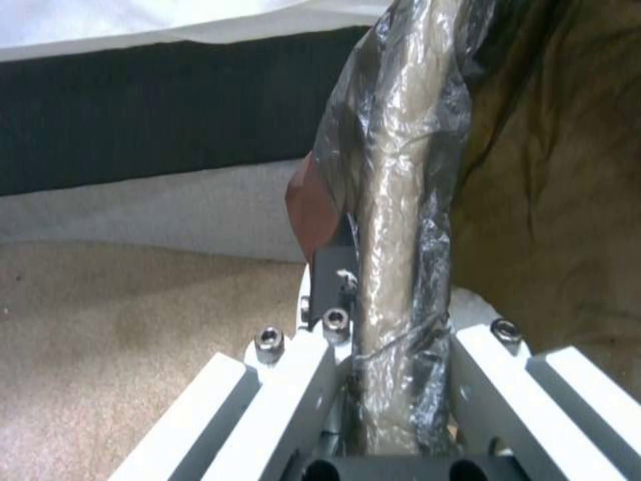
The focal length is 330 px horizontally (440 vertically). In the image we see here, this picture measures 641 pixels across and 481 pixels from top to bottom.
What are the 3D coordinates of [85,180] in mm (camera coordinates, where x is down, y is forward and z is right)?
(-54, 363, -264)

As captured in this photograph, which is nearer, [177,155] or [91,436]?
[177,155]

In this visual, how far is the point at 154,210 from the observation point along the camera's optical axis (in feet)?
1.60

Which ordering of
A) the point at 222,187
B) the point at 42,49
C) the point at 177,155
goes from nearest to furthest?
1. the point at 42,49
2. the point at 177,155
3. the point at 222,187

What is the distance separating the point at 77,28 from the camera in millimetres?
244

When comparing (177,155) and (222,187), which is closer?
(177,155)

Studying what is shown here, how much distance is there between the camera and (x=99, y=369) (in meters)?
0.48

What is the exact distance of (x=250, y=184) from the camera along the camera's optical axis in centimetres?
43.7

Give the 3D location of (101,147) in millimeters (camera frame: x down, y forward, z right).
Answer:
(-75, 338, -228)

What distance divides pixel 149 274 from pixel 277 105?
1.137 ft

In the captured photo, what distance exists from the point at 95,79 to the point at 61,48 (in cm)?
3.4

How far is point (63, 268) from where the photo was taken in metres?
0.54

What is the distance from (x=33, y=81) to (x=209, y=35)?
15.6 cm

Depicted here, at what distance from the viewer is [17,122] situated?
0.30 metres

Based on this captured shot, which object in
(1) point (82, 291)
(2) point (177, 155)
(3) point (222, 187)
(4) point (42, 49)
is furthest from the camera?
(1) point (82, 291)

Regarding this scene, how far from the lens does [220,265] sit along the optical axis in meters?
0.56

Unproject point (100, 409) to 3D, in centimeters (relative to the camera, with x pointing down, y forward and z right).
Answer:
(17.8, 46.0, -31.3)

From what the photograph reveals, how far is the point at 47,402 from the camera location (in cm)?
45.9

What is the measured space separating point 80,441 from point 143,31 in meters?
0.42

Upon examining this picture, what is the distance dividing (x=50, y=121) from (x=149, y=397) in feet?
1.00

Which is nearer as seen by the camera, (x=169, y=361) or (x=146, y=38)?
(x=146, y=38)

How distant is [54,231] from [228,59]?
1.426ft

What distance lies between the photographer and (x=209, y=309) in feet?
1.73
